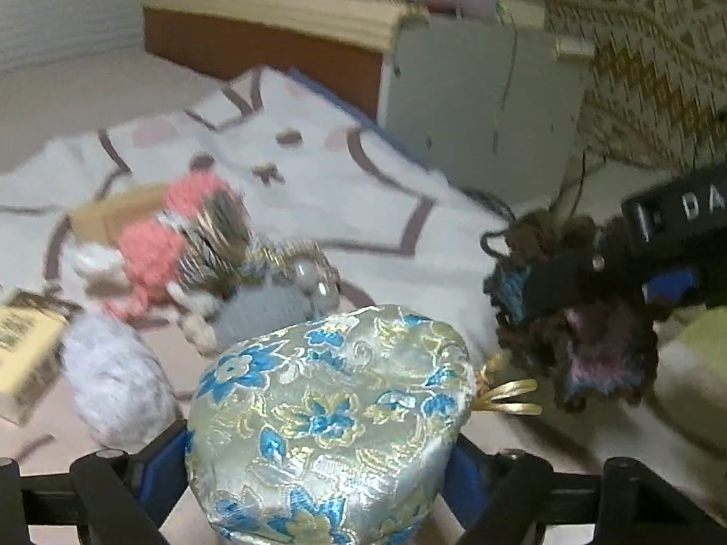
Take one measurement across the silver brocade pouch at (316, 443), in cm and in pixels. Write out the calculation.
Real span: about 7.7 cm
Edge pixels: (188, 475), (472, 406)
Apparent span = sqrt((472 - 188)^2 + (475 - 406)^2) = 292 px
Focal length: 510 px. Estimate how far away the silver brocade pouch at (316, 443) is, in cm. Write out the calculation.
Depth = focal length * real span / apparent span = 510 * 7.7 / 292 = 13.4 cm
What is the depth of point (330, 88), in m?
0.493
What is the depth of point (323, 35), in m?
0.466
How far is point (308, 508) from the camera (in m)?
0.111
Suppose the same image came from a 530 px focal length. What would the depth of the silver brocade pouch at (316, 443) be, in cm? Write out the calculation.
Depth = focal length * real span / apparent span = 530 * 7.7 / 292 = 14.0 cm
